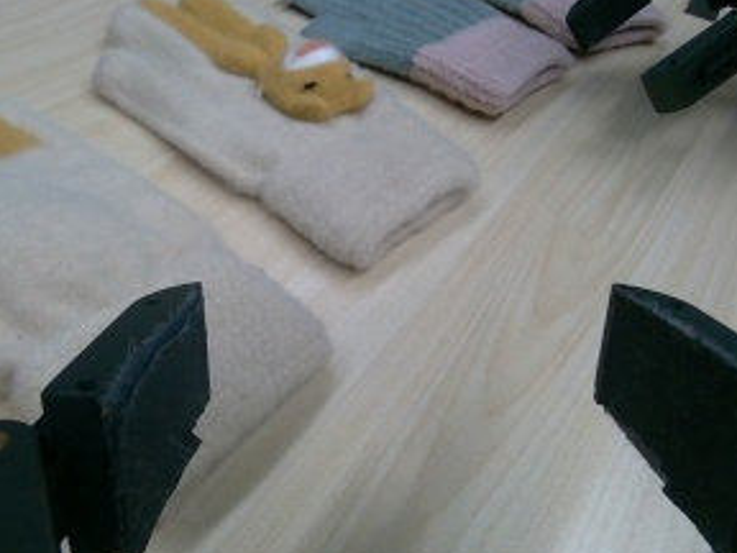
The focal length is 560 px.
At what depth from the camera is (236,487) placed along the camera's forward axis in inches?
5.72

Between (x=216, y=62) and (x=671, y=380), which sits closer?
(x=671, y=380)

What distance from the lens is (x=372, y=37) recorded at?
288 mm

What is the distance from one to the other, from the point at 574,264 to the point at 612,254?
0.019m

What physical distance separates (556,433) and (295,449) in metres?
0.078

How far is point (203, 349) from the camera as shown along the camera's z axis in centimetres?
9.3

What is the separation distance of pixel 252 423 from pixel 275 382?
12mm

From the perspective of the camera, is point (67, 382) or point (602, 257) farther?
point (602, 257)

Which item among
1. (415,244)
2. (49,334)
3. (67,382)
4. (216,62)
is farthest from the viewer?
(216,62)

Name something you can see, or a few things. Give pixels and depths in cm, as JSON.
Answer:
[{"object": "grey-and-pink glove", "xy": [428, 32], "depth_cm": 29.4}]

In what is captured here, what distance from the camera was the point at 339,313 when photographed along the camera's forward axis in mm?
186

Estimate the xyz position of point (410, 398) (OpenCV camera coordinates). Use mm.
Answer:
(13, 37, 169)

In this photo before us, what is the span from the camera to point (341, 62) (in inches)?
9.29

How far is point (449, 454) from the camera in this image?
159 millimetres

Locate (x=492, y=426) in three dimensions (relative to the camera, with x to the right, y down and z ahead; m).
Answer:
(0.037, 0.045, 0.166)

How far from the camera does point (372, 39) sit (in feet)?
0.940

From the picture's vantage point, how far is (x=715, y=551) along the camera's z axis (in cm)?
7.5

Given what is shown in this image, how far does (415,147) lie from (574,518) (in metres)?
0.144
